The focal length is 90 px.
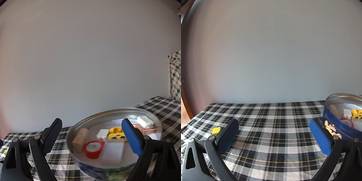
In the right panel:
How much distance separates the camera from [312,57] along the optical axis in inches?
13.03

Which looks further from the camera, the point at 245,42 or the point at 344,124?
the point at 245,42

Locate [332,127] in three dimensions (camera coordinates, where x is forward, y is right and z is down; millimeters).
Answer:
(154, 149, 88)

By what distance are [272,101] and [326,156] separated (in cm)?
33.2

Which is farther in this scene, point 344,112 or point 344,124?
point 344,112

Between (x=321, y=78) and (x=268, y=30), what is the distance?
0.33 metres

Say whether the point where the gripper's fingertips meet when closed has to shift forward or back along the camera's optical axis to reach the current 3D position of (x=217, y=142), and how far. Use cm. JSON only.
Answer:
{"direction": "back", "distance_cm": 7.6}

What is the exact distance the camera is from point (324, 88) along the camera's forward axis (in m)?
0.36

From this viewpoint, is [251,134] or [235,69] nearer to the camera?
[251,134]

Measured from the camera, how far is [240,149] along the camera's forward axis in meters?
0.17

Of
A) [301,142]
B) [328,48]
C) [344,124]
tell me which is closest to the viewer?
[344,124]

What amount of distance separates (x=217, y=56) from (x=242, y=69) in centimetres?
18.2

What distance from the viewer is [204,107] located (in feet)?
1.62

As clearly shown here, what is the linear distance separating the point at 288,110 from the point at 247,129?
17.3 centimetres

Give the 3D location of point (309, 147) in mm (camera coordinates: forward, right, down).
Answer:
(154, 90, 134)

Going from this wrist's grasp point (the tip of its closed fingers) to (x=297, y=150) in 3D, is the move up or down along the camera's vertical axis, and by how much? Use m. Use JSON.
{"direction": "down", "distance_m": 0.095}

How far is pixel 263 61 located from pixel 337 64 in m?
0.37

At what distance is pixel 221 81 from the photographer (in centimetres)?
41.9

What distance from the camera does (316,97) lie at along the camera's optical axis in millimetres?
381

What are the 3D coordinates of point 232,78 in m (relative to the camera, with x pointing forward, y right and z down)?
(0.406, -0.202, -0.062)

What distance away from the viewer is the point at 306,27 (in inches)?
11.28

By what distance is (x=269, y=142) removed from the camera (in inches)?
7.49

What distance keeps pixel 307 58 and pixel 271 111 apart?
0.913 ft

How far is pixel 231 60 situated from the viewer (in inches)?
14.92

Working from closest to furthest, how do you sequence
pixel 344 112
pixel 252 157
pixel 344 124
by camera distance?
pixel 344 124 → pixel 252 157 → pixel 344 112

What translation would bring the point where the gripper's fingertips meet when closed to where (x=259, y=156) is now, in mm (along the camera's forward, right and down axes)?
(18, -33, 105)

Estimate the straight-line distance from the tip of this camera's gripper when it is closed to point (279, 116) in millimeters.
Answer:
182
